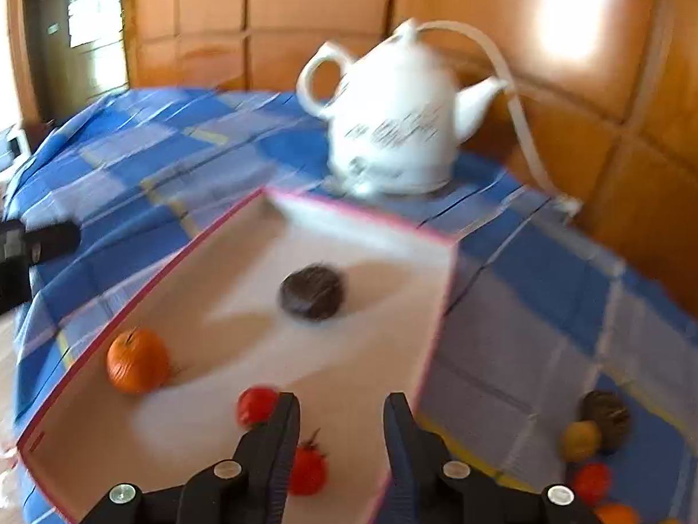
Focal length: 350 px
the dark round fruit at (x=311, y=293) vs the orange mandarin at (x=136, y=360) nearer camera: The orange mandarin
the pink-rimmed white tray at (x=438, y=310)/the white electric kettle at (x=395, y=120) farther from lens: The white electric kettle
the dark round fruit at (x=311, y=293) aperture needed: 2 inches
